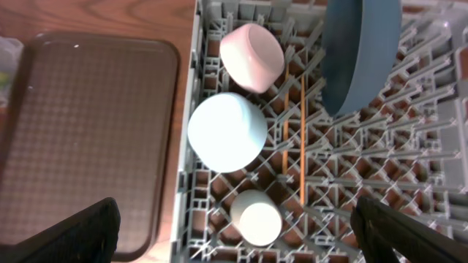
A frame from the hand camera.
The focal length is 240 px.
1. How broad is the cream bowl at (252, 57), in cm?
10.6 centimeters
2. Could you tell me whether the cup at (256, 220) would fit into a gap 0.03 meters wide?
No
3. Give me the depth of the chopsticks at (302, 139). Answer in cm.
43.5 centimeters
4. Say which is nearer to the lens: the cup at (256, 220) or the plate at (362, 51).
The plate
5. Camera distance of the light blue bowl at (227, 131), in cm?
31.3 centimeters
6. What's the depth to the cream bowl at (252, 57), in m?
0.358 meters
